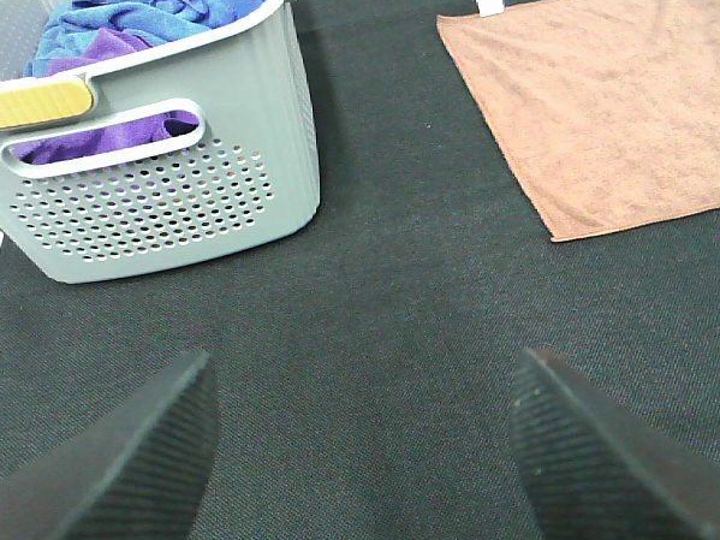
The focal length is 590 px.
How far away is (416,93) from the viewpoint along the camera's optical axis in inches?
22.87

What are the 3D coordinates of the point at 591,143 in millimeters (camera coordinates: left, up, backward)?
(-200, 109, -509)

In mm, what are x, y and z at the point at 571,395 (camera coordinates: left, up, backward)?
(-34, -20, -98)

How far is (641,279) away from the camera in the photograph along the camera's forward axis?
42.2 cm

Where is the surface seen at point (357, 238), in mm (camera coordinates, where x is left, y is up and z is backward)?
(2, 25, -477)

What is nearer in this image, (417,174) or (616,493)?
(616,493)

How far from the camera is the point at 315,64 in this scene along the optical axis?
2.074ft

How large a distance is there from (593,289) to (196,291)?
0.969ft

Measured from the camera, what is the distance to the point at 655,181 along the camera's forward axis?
47.5 centimetres

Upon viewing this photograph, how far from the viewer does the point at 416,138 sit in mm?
540

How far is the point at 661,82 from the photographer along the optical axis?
545mm

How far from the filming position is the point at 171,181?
38.6 centimetres

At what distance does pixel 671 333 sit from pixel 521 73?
30.1 cm

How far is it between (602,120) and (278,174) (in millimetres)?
302

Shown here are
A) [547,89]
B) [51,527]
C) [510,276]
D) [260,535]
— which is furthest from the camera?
[547,89]

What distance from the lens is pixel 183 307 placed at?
0.46 metres

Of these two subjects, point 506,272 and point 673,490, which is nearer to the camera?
point 673,490

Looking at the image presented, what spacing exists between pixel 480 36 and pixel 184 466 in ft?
2.01

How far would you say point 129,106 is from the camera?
320mm

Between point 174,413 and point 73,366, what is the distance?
0.39 meters

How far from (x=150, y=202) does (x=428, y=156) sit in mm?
244

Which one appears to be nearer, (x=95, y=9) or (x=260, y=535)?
(x=260, y=535)

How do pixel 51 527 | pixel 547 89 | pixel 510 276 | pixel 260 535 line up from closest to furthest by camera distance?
pixel 51 527 → pixel 260 535 → pixel 510 276 → pixel 547 89
